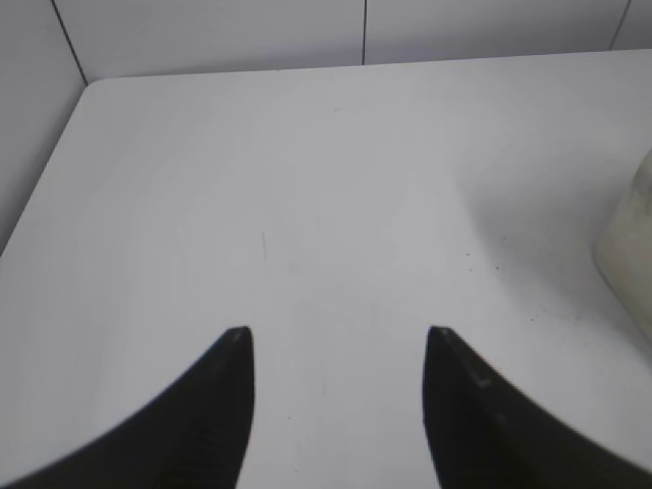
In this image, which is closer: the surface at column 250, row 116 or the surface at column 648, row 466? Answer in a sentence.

Pretty sure it's the surface at column 648, row 466.

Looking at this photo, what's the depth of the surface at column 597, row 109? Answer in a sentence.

The camera is 61.7 centimetres from the surface at column 597, row 109.

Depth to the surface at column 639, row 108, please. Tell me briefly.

Around 61.7 centimetres.

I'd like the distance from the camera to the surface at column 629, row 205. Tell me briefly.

Looks like 36.1 centimetres.

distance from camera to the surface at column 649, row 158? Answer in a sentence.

The camera is 34.2 centimetres from the surface at column 649, row 158.

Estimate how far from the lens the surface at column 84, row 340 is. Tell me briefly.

Close to 40.6 centimetres.

